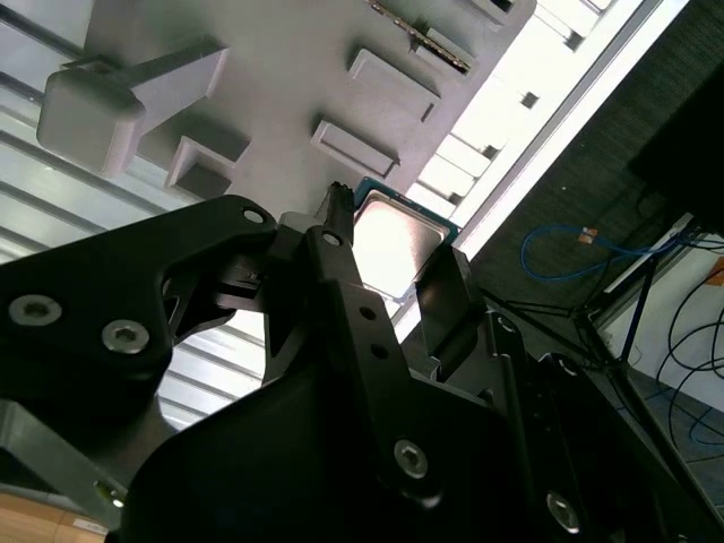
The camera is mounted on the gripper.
Query: Distance, the spot at pixel column 651, row 299 to the spot at pixel column 71, row 179 (cm)? Just the number.
Result: 137.6
Query: Given 4 centimetres, is the spot at pixel column 348, row 286 nearer the camera than that? Return a boolean.
Result: False
Query: What distance is the spot at pixel column 284, row 208 from the camera at (cm)? Just the number.
Result: 32.2
Query: How far does the spot at pixel column 651, row 299 lie from the point of view of this shot (cm)? Just the number.
Result: 123.5
Query: Let me know the depth of the spot at pixel column 312, row 494. (in cm) Just the number.
Result: 6.1
Query: Can you tell how far the spot at pixel column 312, row 155 is from the camera (cm)? Just the number.
Result: 30.0
